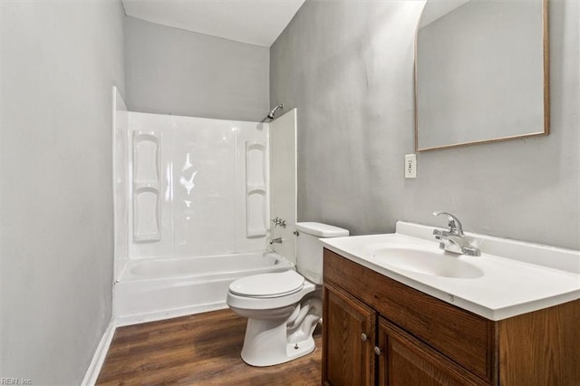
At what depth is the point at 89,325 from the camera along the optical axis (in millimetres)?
1501

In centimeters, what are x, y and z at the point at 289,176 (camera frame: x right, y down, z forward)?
(0, -17, 281)

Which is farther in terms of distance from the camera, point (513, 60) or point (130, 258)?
point (130, 258)

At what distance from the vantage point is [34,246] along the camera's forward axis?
0.92 metres

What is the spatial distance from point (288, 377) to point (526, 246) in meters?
1.34

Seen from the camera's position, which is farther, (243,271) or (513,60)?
(243,271)

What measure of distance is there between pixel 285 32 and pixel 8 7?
2605 millimetres

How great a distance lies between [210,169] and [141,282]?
1.35 m

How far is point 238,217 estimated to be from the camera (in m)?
3.24

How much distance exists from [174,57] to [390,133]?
8.56 feet

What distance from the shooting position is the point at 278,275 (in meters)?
1.93

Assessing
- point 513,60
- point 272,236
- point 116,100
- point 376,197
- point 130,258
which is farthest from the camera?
point 272,236

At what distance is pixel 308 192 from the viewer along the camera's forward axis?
2.47 meters

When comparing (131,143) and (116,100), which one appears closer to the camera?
(116,100)

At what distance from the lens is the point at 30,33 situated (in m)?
0.91

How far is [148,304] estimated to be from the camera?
7.43 ft

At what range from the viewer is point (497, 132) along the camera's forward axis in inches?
41.8

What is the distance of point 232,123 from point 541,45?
2757mm

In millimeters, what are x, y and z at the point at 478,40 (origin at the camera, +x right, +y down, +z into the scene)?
(765, -621, 1128)

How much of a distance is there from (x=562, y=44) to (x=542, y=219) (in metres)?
0.57

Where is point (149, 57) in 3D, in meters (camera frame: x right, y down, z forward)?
(-1.49, -1.43, 2.93)

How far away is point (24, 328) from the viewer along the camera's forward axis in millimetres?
843

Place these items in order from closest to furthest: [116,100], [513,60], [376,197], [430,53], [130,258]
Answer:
[513,60] → [430,53] → [376,197] → [116,100] → [130,258]
